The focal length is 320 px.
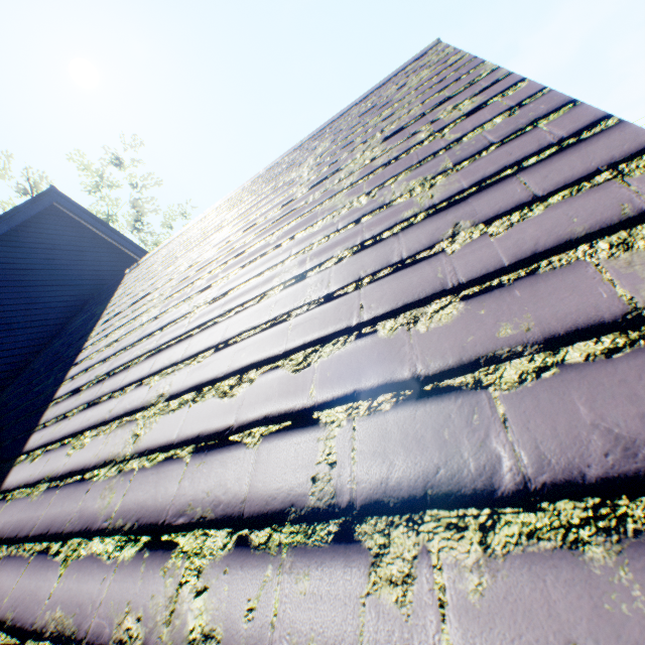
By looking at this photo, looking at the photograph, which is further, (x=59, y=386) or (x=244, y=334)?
(x=59, y=386)

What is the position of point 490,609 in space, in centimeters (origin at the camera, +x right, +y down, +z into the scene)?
(31, 53, 60)

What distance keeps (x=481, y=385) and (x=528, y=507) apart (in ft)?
1.01

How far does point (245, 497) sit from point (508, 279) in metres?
1.16

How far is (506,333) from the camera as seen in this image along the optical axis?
3.13 ft

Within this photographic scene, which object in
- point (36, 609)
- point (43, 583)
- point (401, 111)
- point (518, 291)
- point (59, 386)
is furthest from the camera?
point (59, 386)

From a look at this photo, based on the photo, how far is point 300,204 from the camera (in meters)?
3.18

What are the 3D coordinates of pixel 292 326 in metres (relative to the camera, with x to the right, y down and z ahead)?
(-0.16, 0.02, 1.70)

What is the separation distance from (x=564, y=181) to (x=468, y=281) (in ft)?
1.83

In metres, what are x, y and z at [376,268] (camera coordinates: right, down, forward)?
(0.27, -0.27, 1.60)

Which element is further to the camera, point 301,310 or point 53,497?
point 53,497

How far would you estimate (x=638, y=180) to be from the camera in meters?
1.04

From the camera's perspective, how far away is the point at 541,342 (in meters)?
0.87

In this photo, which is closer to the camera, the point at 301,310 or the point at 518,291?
the point at 518,291

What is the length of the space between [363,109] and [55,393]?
215 inches

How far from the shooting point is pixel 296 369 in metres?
1.43

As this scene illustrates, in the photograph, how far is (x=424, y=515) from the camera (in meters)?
0.76

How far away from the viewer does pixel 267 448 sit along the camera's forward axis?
1203 millimetres

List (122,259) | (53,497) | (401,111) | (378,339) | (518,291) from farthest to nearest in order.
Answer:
(122,259) → (401,111) → (53,497) → (378,339) → (518,291)

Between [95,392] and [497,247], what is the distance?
3.38 m

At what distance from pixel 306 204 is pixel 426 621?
2992 mm

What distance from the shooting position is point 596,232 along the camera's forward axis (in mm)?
1006

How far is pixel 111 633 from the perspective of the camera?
1.05 metres
